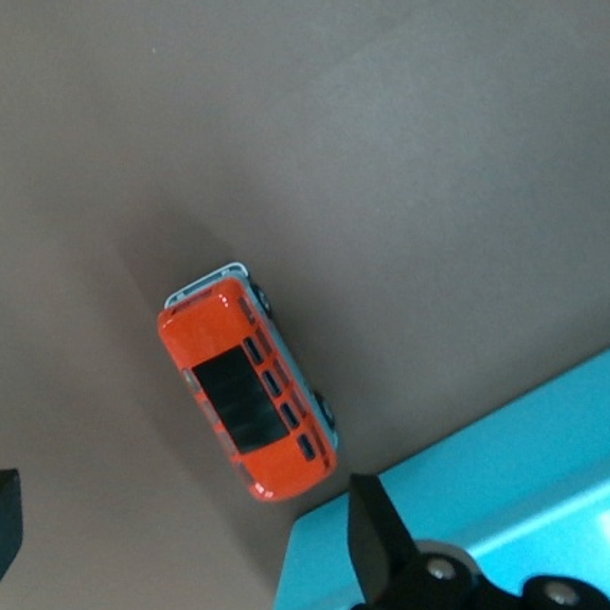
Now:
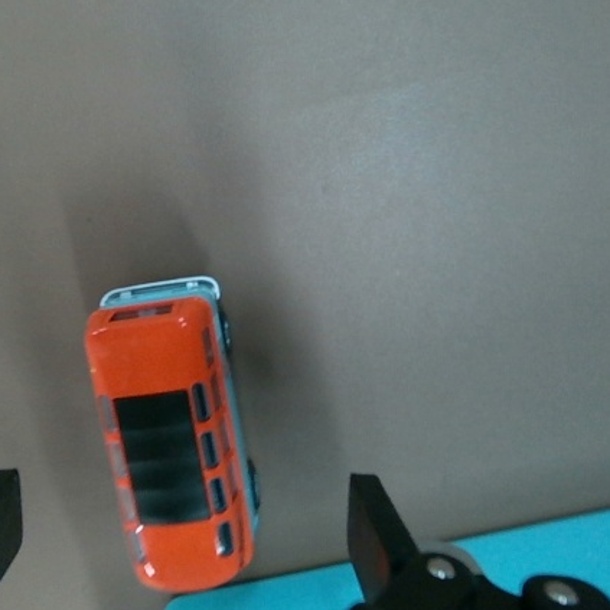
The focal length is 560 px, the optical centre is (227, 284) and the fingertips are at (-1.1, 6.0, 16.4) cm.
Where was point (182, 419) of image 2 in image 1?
[244, 367]
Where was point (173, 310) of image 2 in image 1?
[213, 292]
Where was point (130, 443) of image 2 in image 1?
[214, 396]
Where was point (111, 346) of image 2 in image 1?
[178, 332]
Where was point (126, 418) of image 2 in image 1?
[205, 380]
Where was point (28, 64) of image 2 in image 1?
[58, 156]
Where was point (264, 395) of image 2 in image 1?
[311, 338]
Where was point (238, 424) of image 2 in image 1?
[294, 364]
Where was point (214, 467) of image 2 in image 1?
[279, 395]
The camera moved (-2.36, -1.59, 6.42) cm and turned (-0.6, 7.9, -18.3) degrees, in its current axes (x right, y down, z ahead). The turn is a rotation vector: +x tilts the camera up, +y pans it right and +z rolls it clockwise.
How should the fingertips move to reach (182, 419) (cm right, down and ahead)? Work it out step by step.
Same point in image 1: (244, 367)
Lens distortion: small
Corrected for the turn = (244, 367) rotated by (0.6, -7.9, 18.3) degrees = (142, 351)
Shift in y = 351 − 419 = -68 px
Pixels from centre = 351 − 284 = 67 px
Depth = (focal length × move down − pixels from centre × move ahead) / shift = (560 × (-1.59) − 67 × 6.42) / (-68) = (-890.4 − 430.14) / (-68) = -1320.54 / (-68) = 19.4 cm
Right of the camera = (x − centre x) × depth / focal length = (182 − 227) × 19.4 / 560 = -1.6 cm
Down from the camera = (y − centre y) × depth / focal length = (419 − 284) × 19.4 / 560 = 4.7 cm
From the fingertips = (right, down, depth) − fingertips = (-1.6, 4.7, 19.4) − (-1.1, 6.0, 16.4) = (-0.5, -1.3, 3.0) cm
Would closing now pinch that exact spot? no
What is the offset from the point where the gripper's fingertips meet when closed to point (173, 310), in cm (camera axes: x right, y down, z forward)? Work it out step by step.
Same point in image 1: (213, 292)
Lens distortion: small
Corrected for the turn = (213, 292) rotated by (0.6, -7.9, 18.3) degrees = (135, 269)
Shift in y = 269 − 310 = -41 px
Pixels from centre = 269 − 284 = -15 px
Depth = (focal length × move down − pixels from centre × move ahead) / shift = (560 × (-1.59) − (-15) × 6.42) / (-41) = (-890.4 − (-96.3)) / (-41) = -794.1 / (-41) = 19.4 cm
Right of the camera = (x − centre x) × depth / focal length = (173 − 227) × 19.4 / 560 = -1.9 cm
Down from the camera = (y − centre y) × depth / focal length = (310 − 284) × 19.4 / 560 = 0.9 cm
From the fingertips = (right, down, depth) − fingertips = (-1.9, 0.9, 19.4) − (-1.1, 6.0, 16.4) = (-0.8, -5.1, 3.0) cm
Would closing now pinch that exact spot? no
